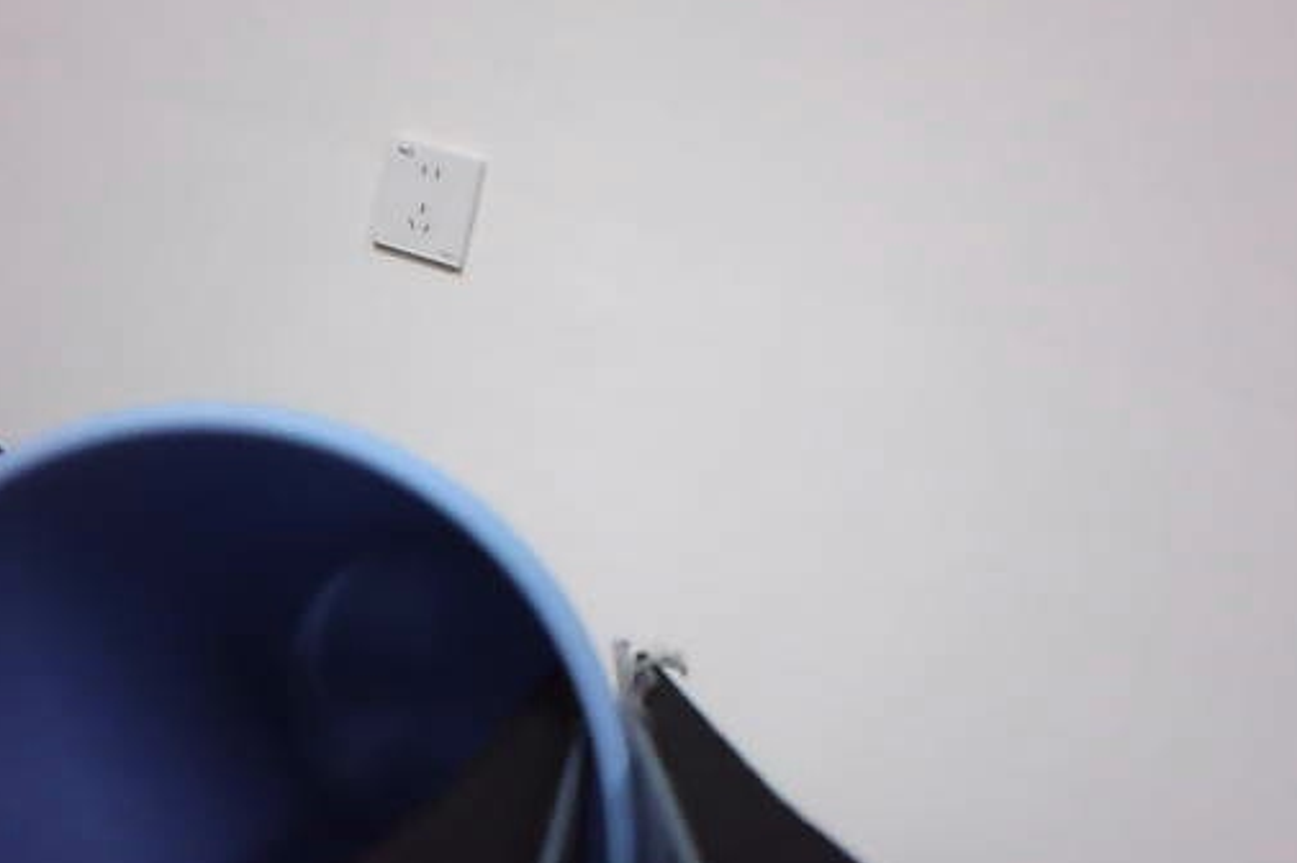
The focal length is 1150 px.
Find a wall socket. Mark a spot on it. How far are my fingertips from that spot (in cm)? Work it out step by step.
Where the fingertips would meet: pixel (625, 744), depth ≈ 12.3 cm
Wall socket: pixel (427, 201), depth ≈ 92.6 cm
Ahead = object depth - fingertip depth = 92.6 - 12.3 = 80.3 cm
Right of the fingertips ≈ -15.2 cm
Down from the fingertips ≈ -24.2 cm
Total distance = sqrt(ahead^2 + right^2 + down^2) = sqrt(80.3^2 + (-15.2)^2 + (-24.2)^2) = 85.2 cm
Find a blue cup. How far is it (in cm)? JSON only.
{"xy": [160, 699], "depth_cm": 17.3}
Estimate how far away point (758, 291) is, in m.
0.877
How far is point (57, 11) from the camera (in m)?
0.962
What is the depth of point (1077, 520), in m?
0.844
